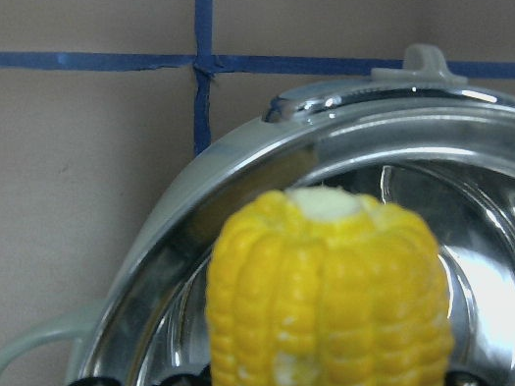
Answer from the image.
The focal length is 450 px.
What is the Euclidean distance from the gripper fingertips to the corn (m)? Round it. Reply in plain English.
The distance from the fingertips to the corn is 0.07 metres.

